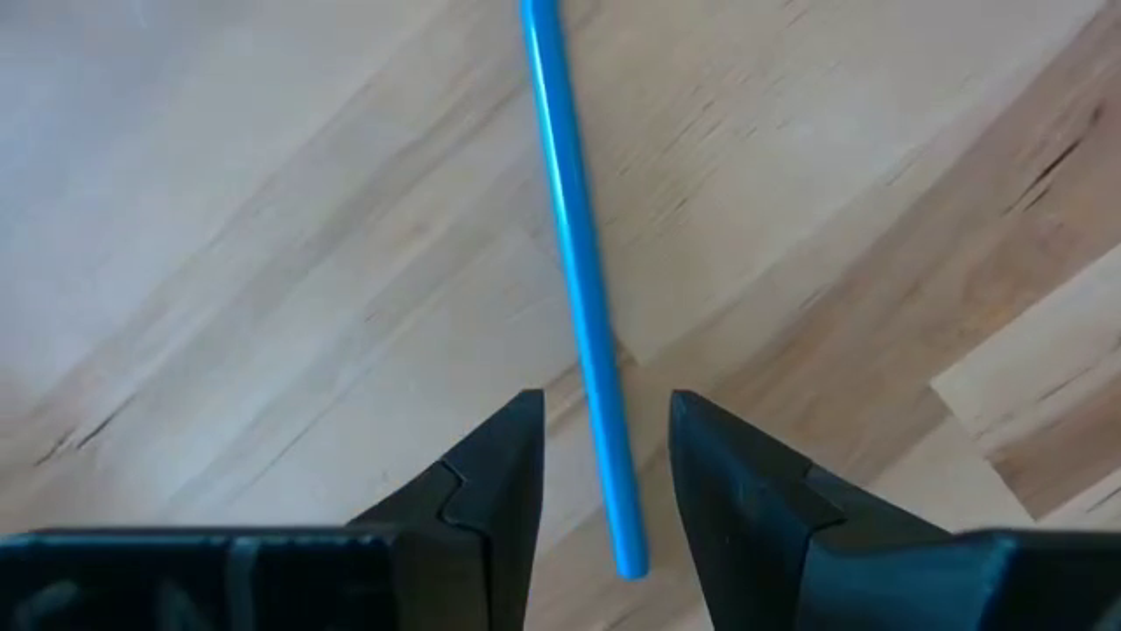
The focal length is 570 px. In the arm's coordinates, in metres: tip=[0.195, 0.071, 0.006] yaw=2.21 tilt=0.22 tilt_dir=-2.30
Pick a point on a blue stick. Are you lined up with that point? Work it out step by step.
Blue stick: pixel (578, 298)
Where the gripper would land: (613, 397)
Offset right in the picture ≈ -0.007 m
Offset up in the picture ≈ 0.022 m
Picture right, in the arm's axes = (cos(yaw), sin(yaw)) = (cos(2.21), sin(2.21)) = (-0.597, 0.803)
Picture up, in the arm's axes = (-sin(yaw), cos(yaw)) = (-0.803, -0.597)
Move = offset right × picture right + offset up × picture up = -0.007 × (-0.597, 0.803) + 0.022 × (-0.803, -0.597) = (-0.013, -0.019) m
Target = tip + move = (0.195, 0.071) + (-0.013, -0.019) = (0.182, 0.052) m
Length of the move = √((-0.013)² + (-0.019)²) = 0.023 m
Lined up (within 0.02 m)? 0.023 ≥ 0.02, so no
